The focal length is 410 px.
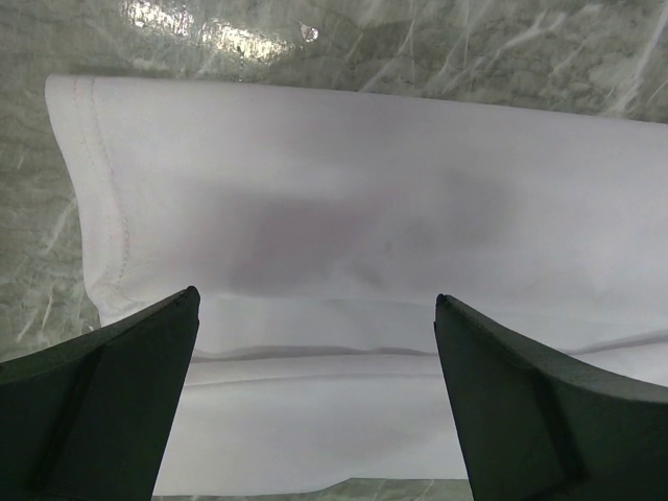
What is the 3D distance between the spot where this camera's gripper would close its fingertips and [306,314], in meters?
0.07

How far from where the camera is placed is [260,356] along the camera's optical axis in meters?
0.23

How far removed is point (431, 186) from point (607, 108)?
88 millimetres

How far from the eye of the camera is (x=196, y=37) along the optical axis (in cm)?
16.4

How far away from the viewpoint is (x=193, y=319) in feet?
0.48

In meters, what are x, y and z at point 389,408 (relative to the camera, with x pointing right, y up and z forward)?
(0.034, -0.093, 0.244)

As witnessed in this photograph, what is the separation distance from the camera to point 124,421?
98mm

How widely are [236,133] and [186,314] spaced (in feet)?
0.28

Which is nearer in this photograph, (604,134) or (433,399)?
(604,134)

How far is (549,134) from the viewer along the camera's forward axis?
0.619ft

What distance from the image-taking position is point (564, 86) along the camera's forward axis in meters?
0.18

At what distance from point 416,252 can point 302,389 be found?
0.10 meters

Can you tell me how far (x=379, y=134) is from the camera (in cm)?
18.4

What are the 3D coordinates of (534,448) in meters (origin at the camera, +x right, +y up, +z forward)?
(0.038, -0.037, 0.076)

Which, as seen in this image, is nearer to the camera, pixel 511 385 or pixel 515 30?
pixel 511 385

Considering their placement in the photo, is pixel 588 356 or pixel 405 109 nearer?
pixel 405 109

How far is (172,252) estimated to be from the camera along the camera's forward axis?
0.20m

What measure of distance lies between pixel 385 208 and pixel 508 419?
0.407ft

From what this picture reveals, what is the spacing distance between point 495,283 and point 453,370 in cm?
10.3

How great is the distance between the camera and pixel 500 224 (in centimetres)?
20.4

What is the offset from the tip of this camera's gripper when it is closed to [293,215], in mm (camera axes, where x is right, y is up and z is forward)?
(-13, 36, 46)

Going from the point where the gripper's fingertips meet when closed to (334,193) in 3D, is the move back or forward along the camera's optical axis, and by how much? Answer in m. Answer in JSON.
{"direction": "forward", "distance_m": 0.043}

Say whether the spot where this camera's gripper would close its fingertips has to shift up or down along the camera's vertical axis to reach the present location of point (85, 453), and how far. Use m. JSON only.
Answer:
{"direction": "down", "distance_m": 0.023}

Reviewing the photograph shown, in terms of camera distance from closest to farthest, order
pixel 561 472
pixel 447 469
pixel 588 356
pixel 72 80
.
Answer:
1. pixel 561 472
2. pixel 72 80
3. pixel 588 356
4. pixel 447 469

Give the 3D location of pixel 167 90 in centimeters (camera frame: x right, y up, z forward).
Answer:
(-6.9, 6.9, 17.1)

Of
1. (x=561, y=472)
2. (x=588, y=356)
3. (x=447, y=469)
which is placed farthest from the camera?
(x=447, y=469)

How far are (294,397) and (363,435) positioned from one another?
5.2cm
